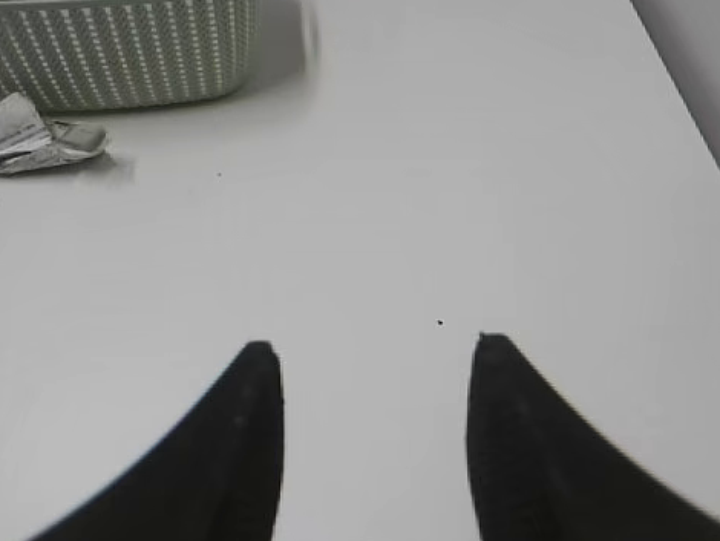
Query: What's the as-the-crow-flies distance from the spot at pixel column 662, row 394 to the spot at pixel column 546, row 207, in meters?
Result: About 0.125 meters, straight-line.
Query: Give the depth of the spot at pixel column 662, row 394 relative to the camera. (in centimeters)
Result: It's roughly 36.4 centimeters from the lens.
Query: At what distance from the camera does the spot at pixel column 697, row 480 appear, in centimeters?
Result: Its depth is about 34.0 centimeters.
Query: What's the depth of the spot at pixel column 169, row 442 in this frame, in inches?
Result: Roughly 3.5 inches.
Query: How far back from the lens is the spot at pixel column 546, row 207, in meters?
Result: I'd say 0.433 meters.
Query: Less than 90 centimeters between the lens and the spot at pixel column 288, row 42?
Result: Yes.
